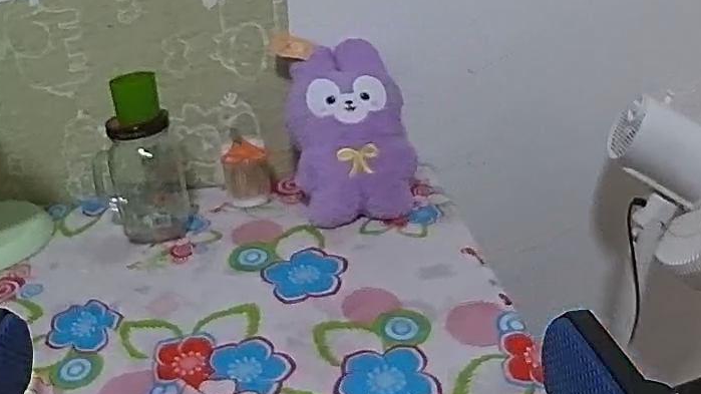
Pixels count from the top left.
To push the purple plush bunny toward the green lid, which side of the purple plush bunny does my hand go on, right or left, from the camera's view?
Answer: right
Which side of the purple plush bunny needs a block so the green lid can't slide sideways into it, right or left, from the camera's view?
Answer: left
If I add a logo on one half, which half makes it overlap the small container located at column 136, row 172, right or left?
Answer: left
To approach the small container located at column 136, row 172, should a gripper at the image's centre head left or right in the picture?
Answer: left
